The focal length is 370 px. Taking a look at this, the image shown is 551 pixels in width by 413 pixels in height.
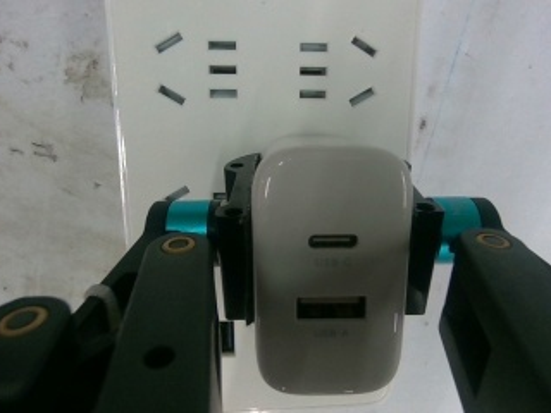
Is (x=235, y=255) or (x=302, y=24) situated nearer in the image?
(x=235, y=255)

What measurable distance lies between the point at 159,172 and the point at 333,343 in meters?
0.067

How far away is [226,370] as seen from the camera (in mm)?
117

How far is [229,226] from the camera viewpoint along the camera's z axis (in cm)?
7.8

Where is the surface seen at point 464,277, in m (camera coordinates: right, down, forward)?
(0.036, 0.014, 0.071)

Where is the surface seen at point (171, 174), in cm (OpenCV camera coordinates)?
(-3.0, -0.9, 10.9)

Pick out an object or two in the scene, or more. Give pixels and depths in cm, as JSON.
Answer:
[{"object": "white charger", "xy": [328, 276], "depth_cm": 7.7}]

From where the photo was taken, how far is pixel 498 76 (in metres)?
0.136

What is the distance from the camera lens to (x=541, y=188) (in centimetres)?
14.7

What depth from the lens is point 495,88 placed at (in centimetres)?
13.7

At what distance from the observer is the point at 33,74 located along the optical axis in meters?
0.128

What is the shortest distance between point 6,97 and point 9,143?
0.016 m

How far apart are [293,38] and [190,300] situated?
0.077 metres

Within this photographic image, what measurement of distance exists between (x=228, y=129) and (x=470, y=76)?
94mm

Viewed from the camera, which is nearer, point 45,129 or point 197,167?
point 197,167

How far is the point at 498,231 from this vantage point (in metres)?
0.076

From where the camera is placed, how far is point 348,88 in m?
0.106
